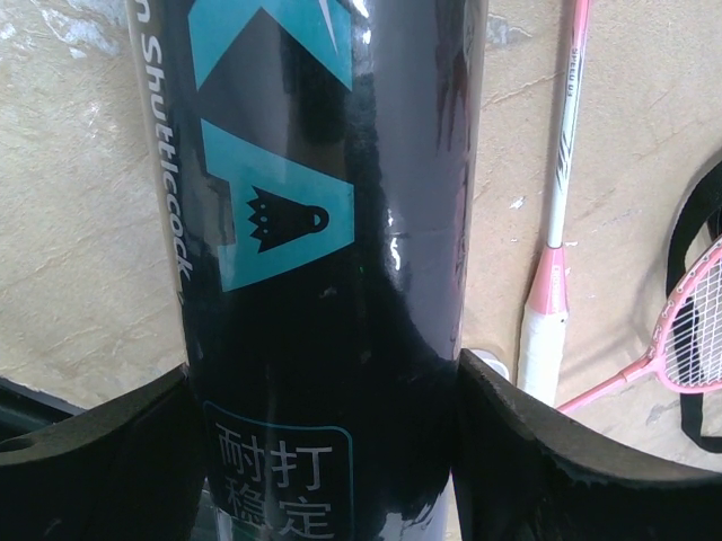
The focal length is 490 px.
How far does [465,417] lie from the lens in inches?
4.86

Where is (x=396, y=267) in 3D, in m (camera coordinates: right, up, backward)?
(0.007, 0.001, -0.092)

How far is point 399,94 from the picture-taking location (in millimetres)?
82

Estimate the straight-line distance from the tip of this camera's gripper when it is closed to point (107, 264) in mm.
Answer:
110

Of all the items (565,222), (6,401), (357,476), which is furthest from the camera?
(565,222)

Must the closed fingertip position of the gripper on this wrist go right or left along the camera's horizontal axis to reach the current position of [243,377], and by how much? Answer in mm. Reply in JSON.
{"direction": "left", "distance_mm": 18}

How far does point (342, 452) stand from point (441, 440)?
0.084 ft

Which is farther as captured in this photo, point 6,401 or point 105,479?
point 6,401

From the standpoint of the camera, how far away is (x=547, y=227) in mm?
250

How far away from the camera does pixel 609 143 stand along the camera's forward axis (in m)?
0.24

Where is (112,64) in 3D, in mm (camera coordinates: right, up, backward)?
(-79, 65, -155)

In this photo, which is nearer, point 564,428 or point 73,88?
point 564,428

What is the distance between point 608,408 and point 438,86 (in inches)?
16.38

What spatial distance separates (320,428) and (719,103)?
0.883ft

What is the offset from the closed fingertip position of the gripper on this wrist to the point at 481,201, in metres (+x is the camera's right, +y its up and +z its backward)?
(0.063, 0.060, -0.086)

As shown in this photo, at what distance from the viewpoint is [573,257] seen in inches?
11.05

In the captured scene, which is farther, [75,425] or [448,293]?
[448,293]

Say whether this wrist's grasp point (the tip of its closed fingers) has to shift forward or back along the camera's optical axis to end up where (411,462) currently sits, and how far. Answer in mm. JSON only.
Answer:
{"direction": "back", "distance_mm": 39}

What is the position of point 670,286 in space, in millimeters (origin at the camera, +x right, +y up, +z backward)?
(210, -11, -322)

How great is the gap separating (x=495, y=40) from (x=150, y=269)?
0.17 meters

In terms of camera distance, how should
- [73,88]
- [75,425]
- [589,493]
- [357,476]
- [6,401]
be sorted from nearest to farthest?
[589,493], [75,425], [357,476], [73,88], [6,401]

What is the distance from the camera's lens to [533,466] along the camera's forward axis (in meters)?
0.08

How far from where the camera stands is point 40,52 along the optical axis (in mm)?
147

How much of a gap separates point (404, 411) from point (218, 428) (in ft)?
0.13

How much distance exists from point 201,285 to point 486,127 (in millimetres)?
158

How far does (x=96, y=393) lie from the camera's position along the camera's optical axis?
0.23 m

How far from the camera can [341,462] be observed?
103 mm
